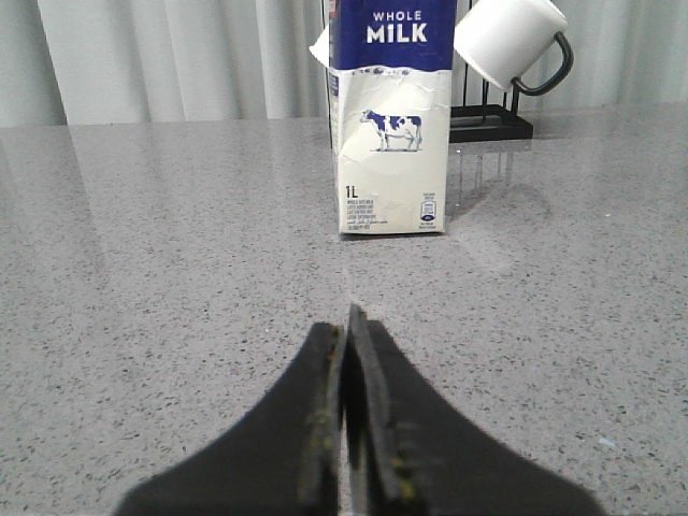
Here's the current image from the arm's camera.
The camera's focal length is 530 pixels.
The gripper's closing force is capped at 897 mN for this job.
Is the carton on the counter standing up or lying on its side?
Standing upright
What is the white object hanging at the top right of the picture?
It is a white mug with a dark handle.
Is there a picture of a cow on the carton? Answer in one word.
Yes
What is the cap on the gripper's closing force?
897 mN
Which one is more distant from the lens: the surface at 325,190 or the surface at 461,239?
The surface at 325,190 sits farther back.
